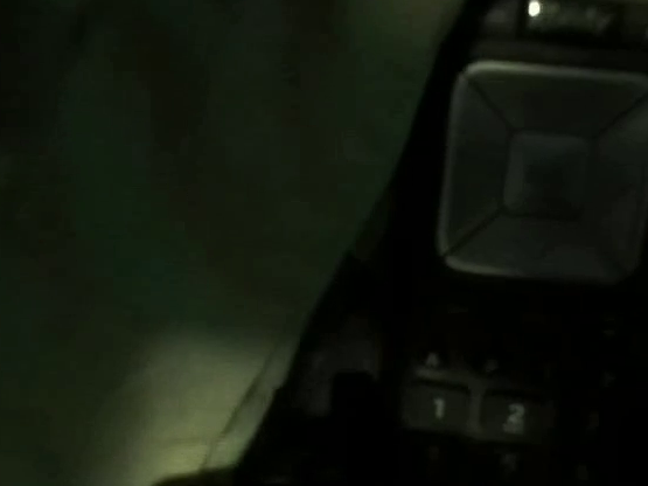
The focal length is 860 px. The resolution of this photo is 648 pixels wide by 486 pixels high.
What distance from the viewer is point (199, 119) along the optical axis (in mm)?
106

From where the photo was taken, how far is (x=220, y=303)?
0.11m

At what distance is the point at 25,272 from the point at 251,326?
0.03m

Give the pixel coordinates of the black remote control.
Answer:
(554,171)

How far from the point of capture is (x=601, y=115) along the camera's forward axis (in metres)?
0.13

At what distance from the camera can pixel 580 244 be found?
5.25 inches

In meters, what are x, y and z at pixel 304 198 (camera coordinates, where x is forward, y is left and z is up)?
(0.112, 0.003, 0.006)

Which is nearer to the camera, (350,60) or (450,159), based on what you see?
(350,60)

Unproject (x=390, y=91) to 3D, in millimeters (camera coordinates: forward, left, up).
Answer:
(112, -9, 19)

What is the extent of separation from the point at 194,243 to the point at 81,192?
0.049 feet

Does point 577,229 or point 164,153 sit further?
point 577,229

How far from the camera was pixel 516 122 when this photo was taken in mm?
129

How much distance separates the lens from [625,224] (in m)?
0.13

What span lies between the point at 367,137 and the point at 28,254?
4.5 cm

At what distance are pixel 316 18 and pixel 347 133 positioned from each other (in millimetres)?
15

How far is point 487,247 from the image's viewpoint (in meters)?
0.13

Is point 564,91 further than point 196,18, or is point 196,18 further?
point 564,91

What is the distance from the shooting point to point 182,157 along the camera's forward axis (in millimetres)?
105
